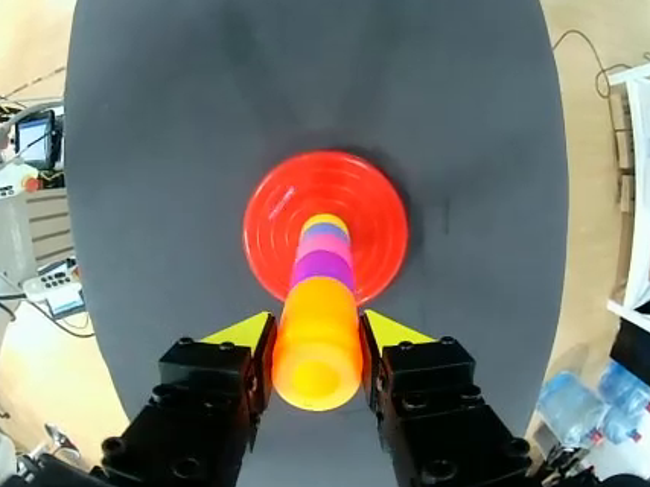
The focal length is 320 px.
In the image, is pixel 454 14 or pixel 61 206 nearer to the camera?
pixel 454 14

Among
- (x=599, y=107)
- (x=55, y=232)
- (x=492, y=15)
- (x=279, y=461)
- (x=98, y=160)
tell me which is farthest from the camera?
(x=599, y=107)

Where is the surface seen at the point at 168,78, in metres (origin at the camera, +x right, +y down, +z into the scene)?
(-0.187, -0.188, 0.310)

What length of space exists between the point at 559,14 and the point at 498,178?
1340 mm

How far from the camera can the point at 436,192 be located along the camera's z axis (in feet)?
1.079

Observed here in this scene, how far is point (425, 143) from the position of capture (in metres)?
0.318

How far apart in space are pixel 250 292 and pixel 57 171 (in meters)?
0.915

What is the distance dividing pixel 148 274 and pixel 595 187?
1.561 metres

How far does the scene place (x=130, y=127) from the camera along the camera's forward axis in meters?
0.323

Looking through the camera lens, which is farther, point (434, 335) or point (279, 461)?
point (279, 461)

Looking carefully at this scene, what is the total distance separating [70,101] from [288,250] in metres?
0.378

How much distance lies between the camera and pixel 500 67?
0.292 m

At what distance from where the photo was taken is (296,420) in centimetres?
39.6

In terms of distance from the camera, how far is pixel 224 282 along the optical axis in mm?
359

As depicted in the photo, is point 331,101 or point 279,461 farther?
point 279,461

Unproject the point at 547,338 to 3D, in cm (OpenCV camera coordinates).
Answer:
(31.0, 14.7, 36.3)

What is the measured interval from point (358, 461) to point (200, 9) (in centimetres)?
66.0

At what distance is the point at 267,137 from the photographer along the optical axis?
1.061ft

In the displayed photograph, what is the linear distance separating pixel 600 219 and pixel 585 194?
16.4 centimetres

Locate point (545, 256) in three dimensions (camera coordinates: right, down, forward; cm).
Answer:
(27.7, 2.6, 33.9)

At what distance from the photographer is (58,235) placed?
0.506m

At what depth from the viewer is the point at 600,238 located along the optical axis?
3.479ft

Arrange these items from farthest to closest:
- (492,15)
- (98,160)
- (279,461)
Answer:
1. (279,461)
2. (98,160)
3. (492,15)
